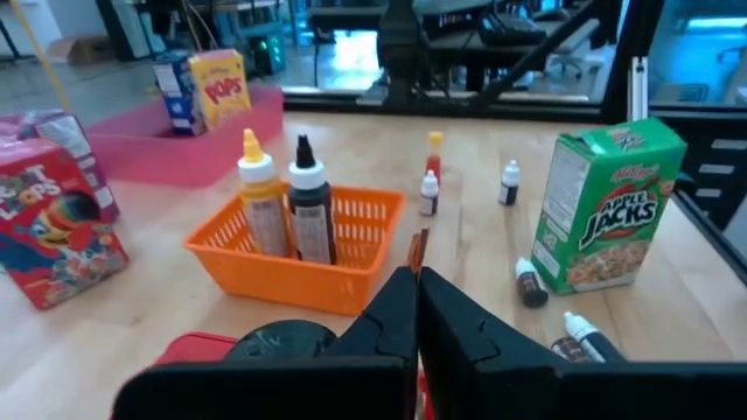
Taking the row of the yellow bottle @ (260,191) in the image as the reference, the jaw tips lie below it.
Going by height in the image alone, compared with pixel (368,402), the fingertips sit higher.
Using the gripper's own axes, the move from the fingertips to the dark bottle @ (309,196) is 62 millimeters to the left, 32 millimeters down and 184 millimeters forward.
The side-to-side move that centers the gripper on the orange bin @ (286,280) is 77 millimeters to the left.
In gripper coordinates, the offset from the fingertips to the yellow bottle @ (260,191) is 105 millimeters to the left, 33 millimeters down and 198 millimeters forward.
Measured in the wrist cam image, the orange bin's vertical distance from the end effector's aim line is 85 millimeters down.
